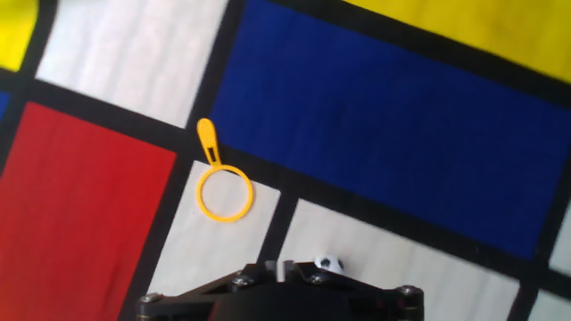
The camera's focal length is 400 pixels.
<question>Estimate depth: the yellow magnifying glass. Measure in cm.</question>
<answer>Around 39 centimetres.</answer>
